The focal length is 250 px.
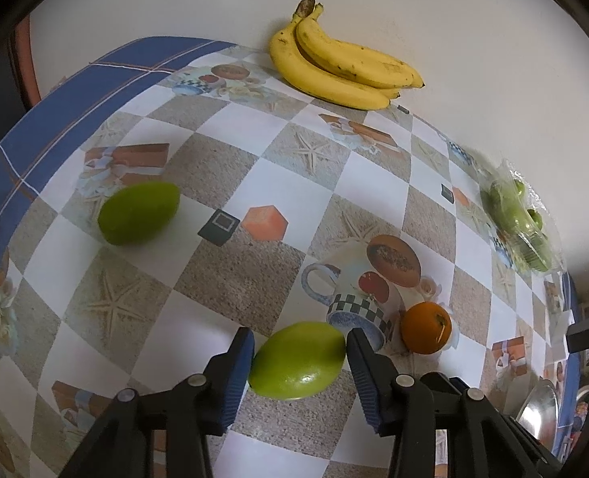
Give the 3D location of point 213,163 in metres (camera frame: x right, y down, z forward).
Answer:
(-0.064, -0.061, 0.186)

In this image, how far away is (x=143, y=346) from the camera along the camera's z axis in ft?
0.381

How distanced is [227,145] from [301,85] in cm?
14.0

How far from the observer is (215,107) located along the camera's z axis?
22.0 centimetres

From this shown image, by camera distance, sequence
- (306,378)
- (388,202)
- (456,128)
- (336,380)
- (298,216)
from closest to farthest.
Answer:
(306,378) → (336,380) → (298,216) → (388,202) → (456,128)

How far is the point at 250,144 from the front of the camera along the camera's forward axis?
0.203 m

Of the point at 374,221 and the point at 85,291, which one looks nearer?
the point at 85,291

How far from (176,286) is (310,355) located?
0.091 metres

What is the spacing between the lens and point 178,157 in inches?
7.14

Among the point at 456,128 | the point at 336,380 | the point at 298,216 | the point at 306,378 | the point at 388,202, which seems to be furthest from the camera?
the point at 456,128

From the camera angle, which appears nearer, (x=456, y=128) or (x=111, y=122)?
(x=111, y=122)

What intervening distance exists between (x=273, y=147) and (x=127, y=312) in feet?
0.564

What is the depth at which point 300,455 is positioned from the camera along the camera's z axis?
10.6 centimetres

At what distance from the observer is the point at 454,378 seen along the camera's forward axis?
135 mm

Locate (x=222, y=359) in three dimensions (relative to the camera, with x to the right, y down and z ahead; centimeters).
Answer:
(-2.8, 4.5, 8.3)

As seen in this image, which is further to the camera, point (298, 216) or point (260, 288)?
point (298, 216)

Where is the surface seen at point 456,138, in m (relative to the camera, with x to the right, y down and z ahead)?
(0.270, -0.180, 0.330)

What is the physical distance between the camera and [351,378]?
0.137m

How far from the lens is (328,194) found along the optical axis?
0.197 m

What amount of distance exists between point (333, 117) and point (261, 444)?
0.305 m

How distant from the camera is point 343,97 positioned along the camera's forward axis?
261 mm

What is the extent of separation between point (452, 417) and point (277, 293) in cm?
12.0

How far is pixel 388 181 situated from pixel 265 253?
0.469 feet
